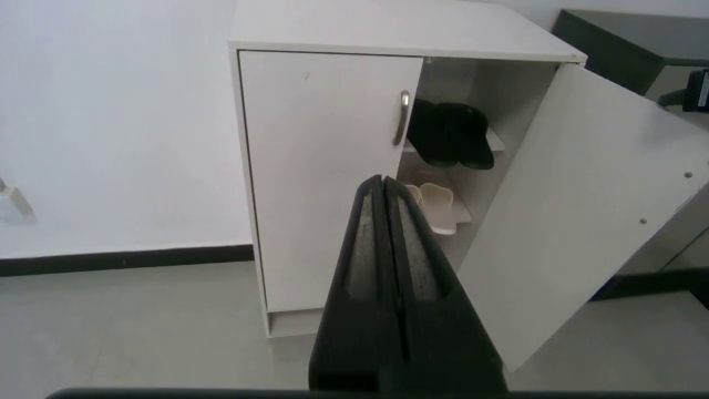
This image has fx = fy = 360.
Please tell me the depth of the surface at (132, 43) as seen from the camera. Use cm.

75.3 centimeters

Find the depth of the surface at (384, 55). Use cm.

53.8 centimeters

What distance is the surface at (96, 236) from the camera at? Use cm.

109.7 centimeters

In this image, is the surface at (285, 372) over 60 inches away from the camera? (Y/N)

N

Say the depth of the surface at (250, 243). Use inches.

48.2 inches

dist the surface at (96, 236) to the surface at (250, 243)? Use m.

0.458 meters

